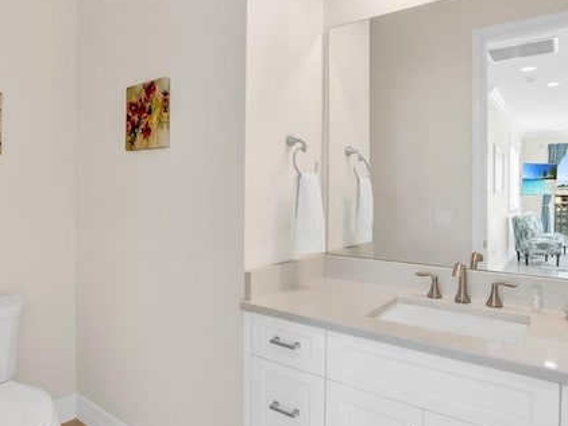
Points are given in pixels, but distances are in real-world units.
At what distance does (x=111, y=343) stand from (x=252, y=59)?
1.65 metres

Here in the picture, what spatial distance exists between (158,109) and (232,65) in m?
0.49

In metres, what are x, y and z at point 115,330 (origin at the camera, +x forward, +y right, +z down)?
(2.23, -0.89, 0.62)

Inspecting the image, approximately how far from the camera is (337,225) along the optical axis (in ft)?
6.70

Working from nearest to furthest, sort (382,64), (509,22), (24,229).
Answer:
(509,22) → (382,64) → (24,229)

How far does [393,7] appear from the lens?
71.0 inches

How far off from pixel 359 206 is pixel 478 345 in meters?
0.89

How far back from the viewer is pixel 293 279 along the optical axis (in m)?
1.83

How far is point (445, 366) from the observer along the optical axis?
1.16m

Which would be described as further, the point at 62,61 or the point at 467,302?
the point at 62,61

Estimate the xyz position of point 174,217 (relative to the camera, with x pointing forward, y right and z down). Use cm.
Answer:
(189, -50, 2)

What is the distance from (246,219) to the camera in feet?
5.37

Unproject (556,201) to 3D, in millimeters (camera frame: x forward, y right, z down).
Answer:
(1519, 984, -44)

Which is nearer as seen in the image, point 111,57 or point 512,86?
point 512,86

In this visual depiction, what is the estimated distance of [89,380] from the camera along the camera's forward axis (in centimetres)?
239

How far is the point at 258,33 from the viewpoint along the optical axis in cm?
166

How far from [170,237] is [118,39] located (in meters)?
1.12

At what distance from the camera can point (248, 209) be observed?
165 centimetres

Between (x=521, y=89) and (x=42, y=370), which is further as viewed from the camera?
(x=42, y=370)

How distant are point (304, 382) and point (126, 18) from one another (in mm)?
1937

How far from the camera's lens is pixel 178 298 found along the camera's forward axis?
6.21 ft

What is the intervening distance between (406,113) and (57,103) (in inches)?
75.5

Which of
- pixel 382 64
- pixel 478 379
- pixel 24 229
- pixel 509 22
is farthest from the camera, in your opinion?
pixel 24 229
